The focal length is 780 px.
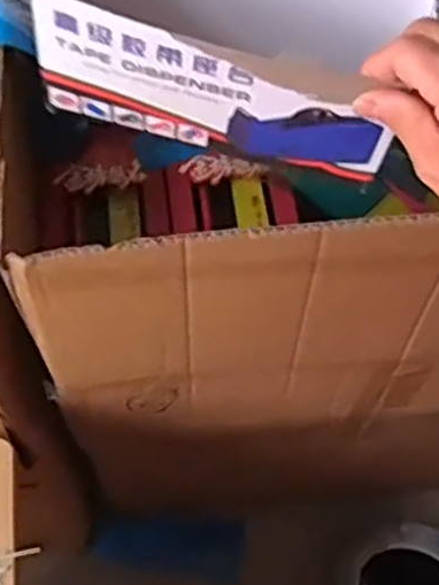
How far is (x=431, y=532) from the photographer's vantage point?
3.418 ft

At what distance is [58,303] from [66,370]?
10.9cm

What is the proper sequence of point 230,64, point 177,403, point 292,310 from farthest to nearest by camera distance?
1. point 177,403
2. point 292,310
3. point 230,64

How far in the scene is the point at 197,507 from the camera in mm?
1042

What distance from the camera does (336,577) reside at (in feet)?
3.382

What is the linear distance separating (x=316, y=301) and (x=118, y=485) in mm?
531

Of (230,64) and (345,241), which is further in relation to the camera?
(345,241)

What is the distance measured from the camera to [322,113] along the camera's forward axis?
1.373 feet

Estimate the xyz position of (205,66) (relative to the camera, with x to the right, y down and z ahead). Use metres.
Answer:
(-0.008, -0.119, 0.404)

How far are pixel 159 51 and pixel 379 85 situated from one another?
11.4cm

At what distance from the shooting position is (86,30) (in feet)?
1.331

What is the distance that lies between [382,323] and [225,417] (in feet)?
0.617

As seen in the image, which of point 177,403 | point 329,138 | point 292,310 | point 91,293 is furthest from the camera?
point 177,403

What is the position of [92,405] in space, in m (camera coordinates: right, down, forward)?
(-0.108, 0.096, 0.662)

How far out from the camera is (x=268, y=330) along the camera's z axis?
1.929 feet

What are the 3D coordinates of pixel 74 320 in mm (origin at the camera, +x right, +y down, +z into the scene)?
(-100, 19, 530)

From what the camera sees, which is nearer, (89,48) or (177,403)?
(89,48)

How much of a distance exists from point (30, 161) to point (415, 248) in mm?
302

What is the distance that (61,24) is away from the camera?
41.0 cm

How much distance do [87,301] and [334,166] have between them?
18.1 cm

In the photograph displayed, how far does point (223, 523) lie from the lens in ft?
3.570

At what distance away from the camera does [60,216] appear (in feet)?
1.990
